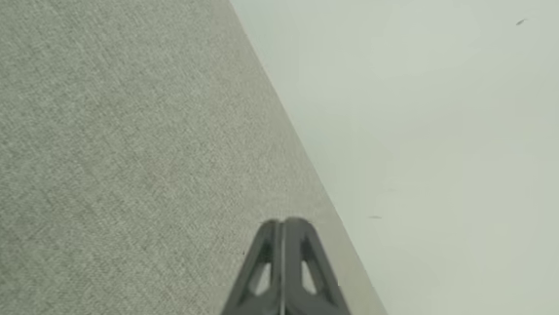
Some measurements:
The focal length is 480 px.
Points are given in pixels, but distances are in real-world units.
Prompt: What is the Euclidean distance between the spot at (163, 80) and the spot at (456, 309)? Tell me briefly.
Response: They're about 0.573 m apart.

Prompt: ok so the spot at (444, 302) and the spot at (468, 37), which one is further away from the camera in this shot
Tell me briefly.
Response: The farther one is the spot at (444, 302).

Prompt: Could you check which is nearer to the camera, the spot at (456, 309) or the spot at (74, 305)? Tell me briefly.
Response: The spot at (74, 305) is the nearer one.

